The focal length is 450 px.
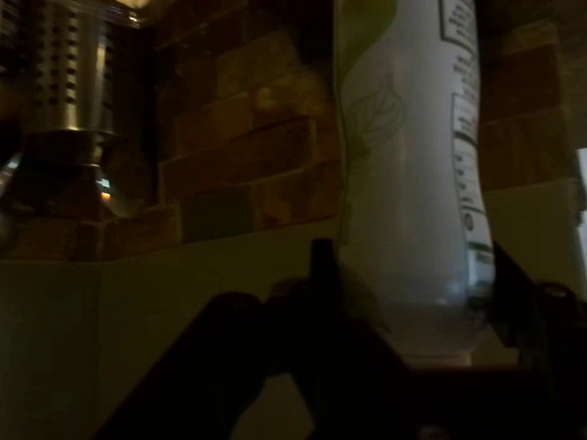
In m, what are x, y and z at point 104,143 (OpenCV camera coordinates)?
(-0.249, -0.101, 0.611)

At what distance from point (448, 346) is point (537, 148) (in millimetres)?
342

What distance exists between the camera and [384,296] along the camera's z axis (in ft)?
0.43

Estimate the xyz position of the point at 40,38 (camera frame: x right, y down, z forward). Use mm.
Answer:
(-303, -218, 559)

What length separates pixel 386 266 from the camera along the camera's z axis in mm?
133

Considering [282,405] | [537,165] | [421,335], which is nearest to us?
[421,335]

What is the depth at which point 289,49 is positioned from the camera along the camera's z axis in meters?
0.56

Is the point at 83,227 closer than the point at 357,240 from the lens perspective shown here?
No

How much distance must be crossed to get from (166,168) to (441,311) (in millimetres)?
579

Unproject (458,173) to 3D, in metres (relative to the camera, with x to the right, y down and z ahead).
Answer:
(0.051, -0.014, 0.137)

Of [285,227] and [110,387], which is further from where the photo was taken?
[110,387]

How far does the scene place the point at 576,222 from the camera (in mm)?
375

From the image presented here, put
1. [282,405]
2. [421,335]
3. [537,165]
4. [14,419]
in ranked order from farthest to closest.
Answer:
[14,419], [282,405], [537,165], [421,335]

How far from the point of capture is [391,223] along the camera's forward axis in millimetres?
135

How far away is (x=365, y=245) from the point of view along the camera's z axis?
13.8 centimetres

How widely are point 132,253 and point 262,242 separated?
235mm

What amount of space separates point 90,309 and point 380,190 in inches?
27.74

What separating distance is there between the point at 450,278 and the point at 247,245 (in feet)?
1.47

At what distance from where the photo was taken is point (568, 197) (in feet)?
1.25

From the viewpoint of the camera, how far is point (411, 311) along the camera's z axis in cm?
12.8

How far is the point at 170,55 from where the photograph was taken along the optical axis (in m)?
0.66

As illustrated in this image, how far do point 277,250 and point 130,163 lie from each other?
9.92 inches

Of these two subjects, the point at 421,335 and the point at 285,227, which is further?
the point at 285,227
